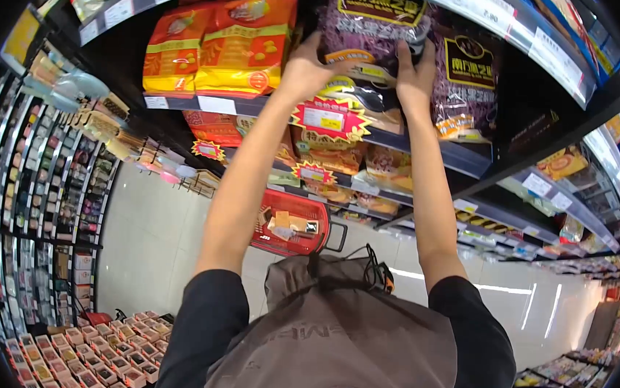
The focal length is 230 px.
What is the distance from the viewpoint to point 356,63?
0.321 metres

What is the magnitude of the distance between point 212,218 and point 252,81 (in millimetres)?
262

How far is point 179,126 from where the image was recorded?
2.123 feet

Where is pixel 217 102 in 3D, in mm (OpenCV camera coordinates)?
(-202, -199, 432)

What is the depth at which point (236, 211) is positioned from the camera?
296mm

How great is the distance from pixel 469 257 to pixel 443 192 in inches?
57.95

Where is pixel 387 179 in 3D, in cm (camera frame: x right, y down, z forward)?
(23.1, -4.4, 64.2)

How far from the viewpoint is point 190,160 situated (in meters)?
0.865

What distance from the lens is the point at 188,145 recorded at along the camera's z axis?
2.480ft

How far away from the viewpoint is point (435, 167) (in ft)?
1.018

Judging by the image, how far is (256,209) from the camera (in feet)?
1.055

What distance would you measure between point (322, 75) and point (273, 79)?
111mm

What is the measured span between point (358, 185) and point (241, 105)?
44.5 centimetres

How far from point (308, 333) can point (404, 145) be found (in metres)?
0.359

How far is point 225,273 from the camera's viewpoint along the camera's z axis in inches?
10.68

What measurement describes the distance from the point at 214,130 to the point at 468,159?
2.467ft

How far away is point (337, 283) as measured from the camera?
0.457m

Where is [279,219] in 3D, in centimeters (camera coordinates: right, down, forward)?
(-20.0, 16.8, 146.2)
